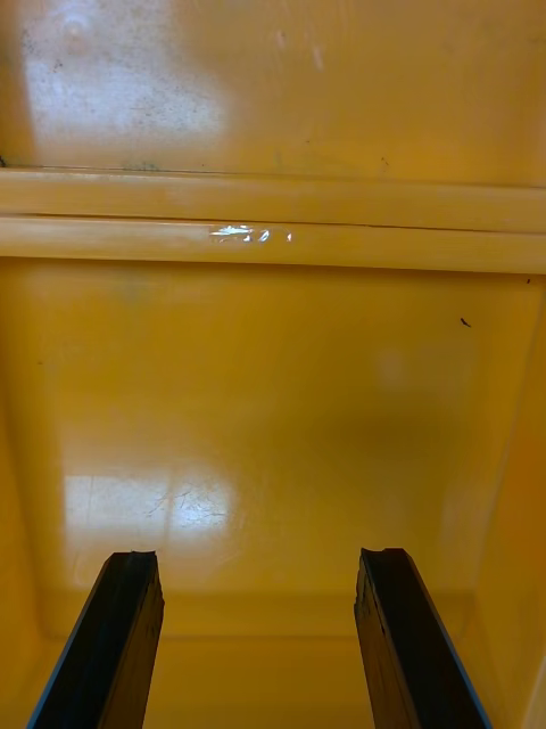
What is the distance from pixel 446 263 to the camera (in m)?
0.174

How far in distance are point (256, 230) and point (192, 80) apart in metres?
0.095

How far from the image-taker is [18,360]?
0.817ft

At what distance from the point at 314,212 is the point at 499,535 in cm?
24.3

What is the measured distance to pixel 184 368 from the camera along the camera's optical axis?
252 millimetres

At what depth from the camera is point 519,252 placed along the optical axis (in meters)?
0.171

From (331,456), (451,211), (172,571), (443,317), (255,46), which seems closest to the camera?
(451,211)

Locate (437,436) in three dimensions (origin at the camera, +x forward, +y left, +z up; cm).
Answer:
(26.9, -10.6, -5.0)

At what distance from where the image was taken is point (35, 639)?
12.11 inches

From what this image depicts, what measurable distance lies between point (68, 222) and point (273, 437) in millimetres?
162

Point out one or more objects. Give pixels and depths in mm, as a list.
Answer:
- bare bin floor (274, 398): 259 mm

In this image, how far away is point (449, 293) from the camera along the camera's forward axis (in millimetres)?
241

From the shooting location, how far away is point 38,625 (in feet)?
1.011

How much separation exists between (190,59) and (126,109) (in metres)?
0.038

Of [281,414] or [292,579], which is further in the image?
[292,579]

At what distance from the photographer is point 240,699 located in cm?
29.1

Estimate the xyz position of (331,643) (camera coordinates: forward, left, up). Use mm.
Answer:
(319, -50, -208)

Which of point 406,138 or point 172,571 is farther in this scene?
point 172,571
